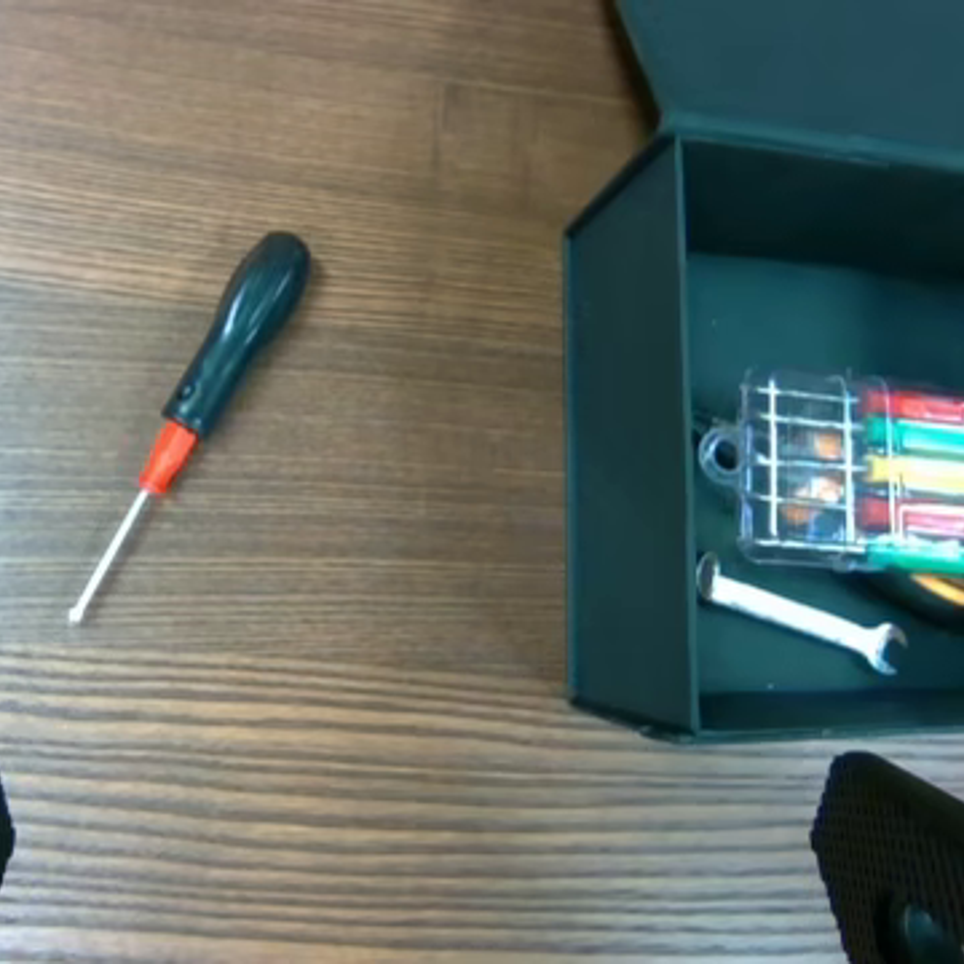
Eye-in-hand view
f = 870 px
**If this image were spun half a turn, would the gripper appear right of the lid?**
Yes.

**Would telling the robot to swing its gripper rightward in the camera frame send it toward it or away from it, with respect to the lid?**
Toward it.

